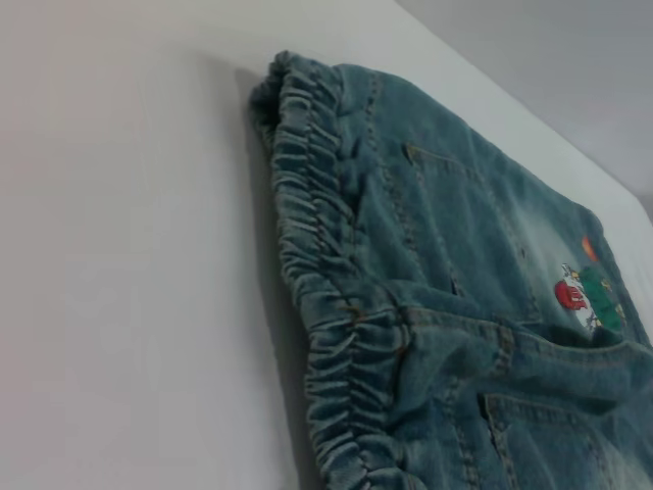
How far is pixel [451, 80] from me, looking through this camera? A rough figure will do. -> 23 in
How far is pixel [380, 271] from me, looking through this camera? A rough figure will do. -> 13 in
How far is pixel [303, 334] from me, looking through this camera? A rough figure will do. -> 12 in
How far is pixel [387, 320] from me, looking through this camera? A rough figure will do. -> 12 in
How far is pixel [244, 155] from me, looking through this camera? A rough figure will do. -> 13 in
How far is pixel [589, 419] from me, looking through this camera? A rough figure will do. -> 18 in
